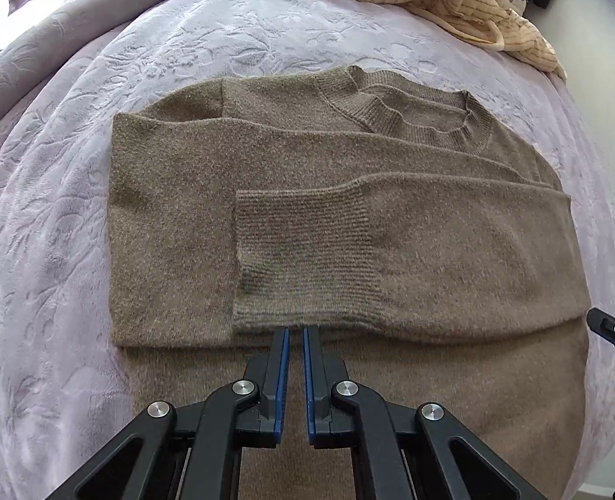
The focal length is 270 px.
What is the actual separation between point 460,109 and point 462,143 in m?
0.05

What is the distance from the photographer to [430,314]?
15.0 cm

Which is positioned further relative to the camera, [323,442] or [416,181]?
[416,181]

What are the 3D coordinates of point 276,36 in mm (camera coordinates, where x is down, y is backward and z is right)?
(-222, -219, -29)

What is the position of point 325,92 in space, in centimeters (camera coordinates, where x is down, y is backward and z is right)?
(-13.4, -20.5, 1.6)

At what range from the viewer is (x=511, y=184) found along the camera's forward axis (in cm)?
19.7

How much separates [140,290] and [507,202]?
291mm

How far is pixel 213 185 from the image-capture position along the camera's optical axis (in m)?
0.17

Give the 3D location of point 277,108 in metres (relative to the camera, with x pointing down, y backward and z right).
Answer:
(-0.111, -0.193, -0.023)

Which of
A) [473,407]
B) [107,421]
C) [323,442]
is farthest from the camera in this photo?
[473,407]

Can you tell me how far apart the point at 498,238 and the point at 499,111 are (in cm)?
19.6

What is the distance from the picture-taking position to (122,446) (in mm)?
42

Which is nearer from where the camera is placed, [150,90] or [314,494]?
[314,494]

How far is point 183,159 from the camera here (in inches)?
6.63

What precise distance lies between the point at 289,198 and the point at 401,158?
0.306ft

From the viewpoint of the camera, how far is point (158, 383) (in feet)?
0.41

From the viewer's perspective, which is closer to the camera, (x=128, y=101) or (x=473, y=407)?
(x=473, y=407)

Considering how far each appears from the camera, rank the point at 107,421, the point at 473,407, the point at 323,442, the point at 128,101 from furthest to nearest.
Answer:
the point at 128,101, the point at 473,407, the point at 107,421, the point at 323,442

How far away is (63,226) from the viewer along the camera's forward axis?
138 mm

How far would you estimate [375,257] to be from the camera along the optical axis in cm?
16.4

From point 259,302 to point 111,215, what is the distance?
116mm

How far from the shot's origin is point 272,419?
0.06 meters

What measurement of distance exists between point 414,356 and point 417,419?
99 mm
